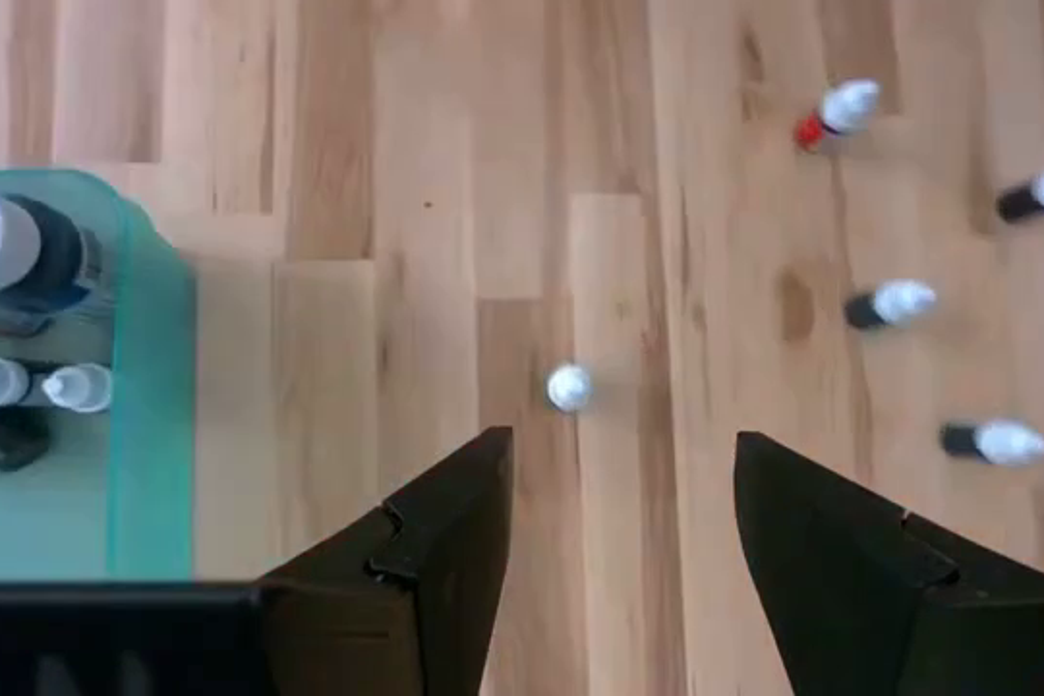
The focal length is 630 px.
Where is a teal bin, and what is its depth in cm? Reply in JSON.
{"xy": [82, 519], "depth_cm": 25.0}
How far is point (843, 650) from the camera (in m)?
0.07
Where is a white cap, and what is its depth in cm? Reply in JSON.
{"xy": [847, 107], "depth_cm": 27.4}
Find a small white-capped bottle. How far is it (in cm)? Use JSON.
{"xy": [567, 387], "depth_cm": 24.1}
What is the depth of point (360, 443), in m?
0.27
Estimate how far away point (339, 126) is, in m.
0.28
